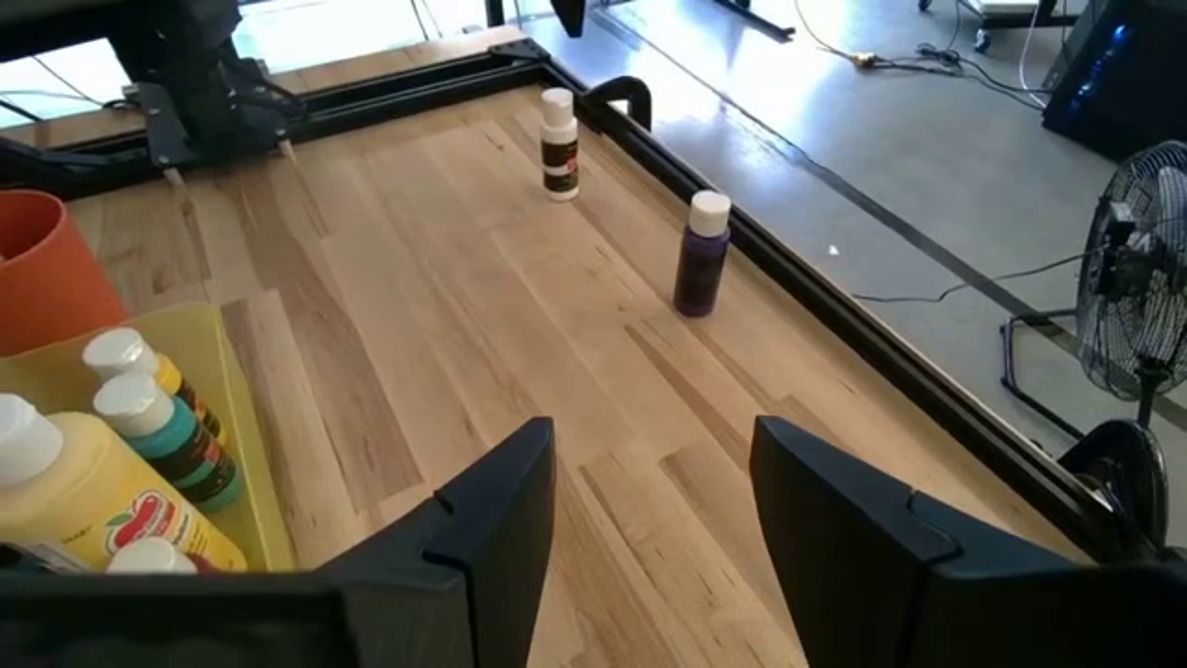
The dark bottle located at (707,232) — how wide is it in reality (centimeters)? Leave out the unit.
3.2
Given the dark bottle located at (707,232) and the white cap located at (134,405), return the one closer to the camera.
white cap
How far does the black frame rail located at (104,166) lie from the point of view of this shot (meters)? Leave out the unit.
0.568
